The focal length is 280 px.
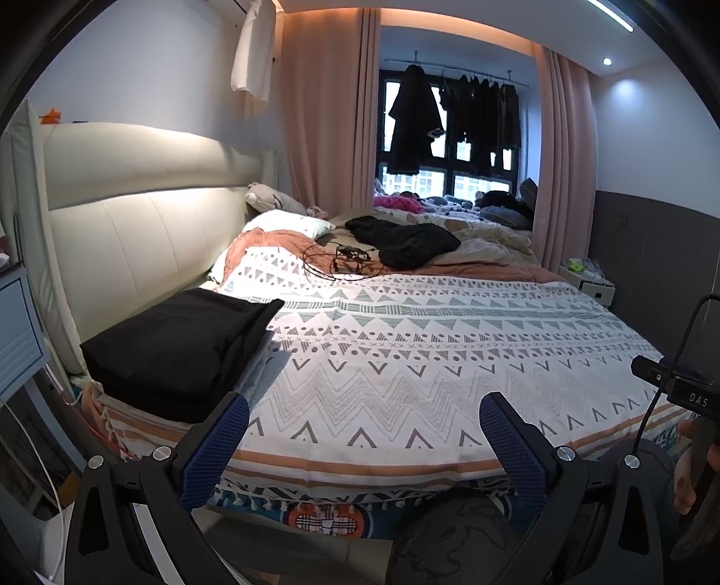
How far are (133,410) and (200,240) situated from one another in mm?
875

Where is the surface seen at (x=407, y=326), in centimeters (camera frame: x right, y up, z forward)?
(13.0, -3.9, 74.3)

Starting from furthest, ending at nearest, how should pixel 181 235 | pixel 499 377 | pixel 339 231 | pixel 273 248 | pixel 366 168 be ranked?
pixel 366 168 > pixel 339 231 > pixel 273 248 > pixel 181 235 > pixel 499 377

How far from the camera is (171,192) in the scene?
2.730 ft

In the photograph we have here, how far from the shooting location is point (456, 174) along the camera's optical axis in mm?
2609

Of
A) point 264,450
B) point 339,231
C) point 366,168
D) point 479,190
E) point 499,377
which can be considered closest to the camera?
point 264,450

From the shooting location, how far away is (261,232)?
119.2 centimetres

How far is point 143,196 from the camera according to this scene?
678 mm

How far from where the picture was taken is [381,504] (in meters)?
0.396

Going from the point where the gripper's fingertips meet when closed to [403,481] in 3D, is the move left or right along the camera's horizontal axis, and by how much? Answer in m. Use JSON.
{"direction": "right", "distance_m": 0.060}

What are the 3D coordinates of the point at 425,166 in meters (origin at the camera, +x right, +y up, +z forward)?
(0.706, 1.567, 2.612)

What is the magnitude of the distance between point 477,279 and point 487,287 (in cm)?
11.8

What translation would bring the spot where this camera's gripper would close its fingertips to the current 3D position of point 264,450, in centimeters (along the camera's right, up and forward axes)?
(-13.6, -16.2, 21.2)

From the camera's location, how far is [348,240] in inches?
57.79

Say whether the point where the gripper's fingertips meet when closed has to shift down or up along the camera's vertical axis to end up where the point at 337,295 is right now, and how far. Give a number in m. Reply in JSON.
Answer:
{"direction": "up", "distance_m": 0.093}

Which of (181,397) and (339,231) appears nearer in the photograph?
(181,397)

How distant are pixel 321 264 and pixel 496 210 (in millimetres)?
1716

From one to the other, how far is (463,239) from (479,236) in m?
0.117

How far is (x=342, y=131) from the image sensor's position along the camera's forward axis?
162.4 cm

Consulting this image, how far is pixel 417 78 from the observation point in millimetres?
1693

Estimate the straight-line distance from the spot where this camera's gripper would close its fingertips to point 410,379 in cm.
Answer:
41.7

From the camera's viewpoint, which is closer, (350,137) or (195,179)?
(195,179)

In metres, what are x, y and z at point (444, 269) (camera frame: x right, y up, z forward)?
(0.397, 0.204, 1.250)

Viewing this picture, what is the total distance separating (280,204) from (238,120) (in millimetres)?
727

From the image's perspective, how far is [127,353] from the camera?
1.015ft

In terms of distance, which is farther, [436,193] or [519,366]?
[436,193]

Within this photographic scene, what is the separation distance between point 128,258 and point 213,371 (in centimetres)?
61.9
